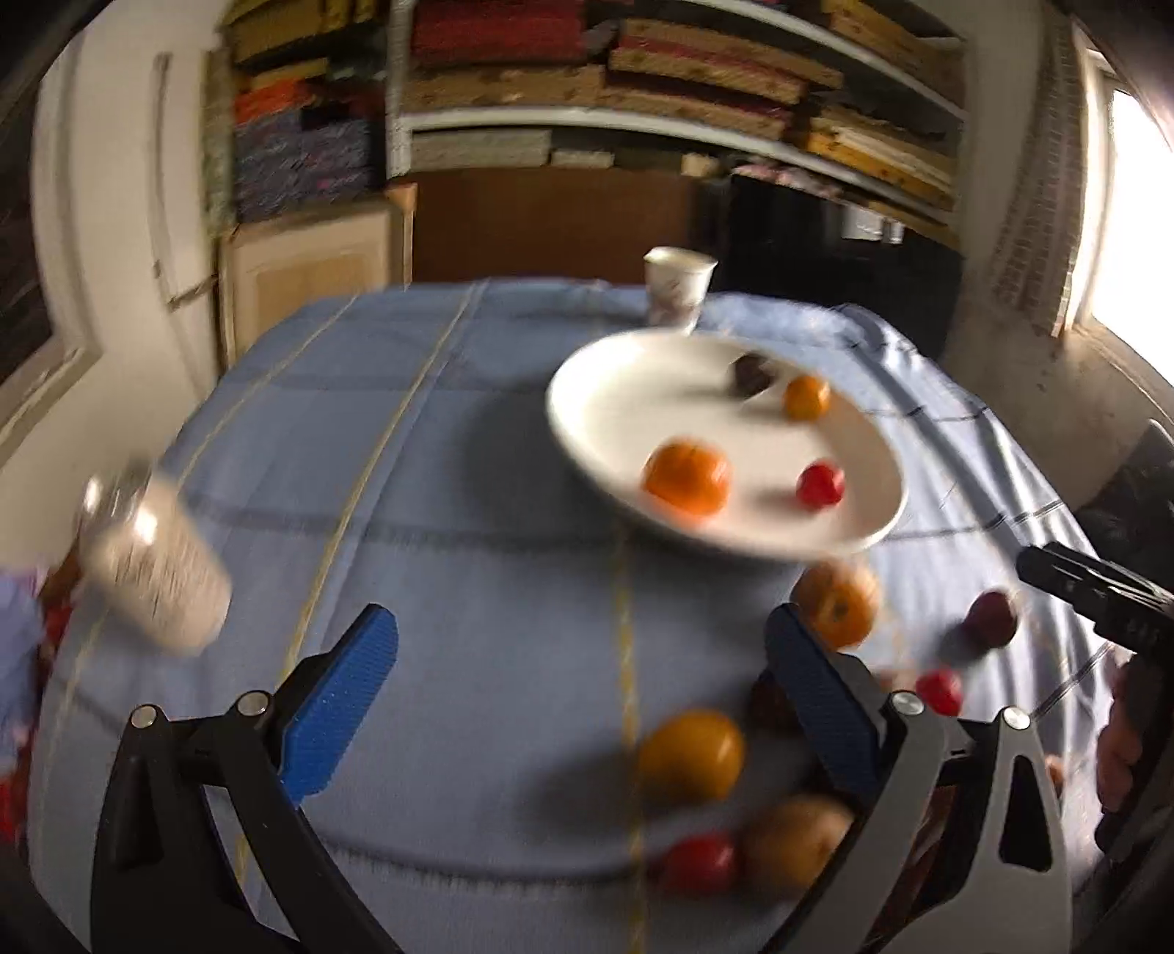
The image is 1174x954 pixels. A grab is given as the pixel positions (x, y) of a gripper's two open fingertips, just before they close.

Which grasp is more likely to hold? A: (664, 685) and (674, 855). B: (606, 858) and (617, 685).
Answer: A

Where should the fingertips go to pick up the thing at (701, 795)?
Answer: [[636, 715], [729, 818]]

